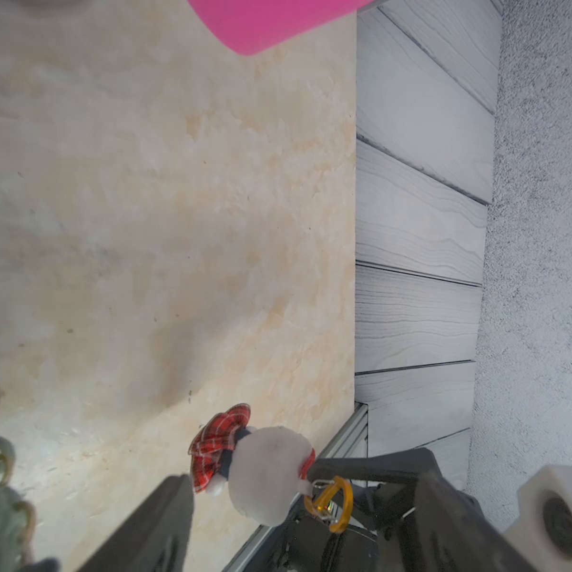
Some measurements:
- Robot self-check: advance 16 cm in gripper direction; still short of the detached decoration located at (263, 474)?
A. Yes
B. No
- B
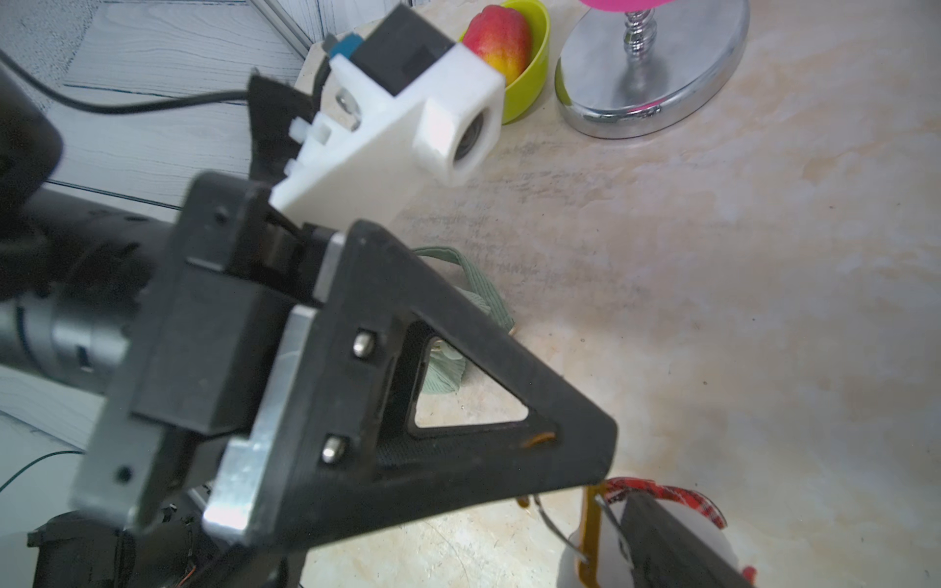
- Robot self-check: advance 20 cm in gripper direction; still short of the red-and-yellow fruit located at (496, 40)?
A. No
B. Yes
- B
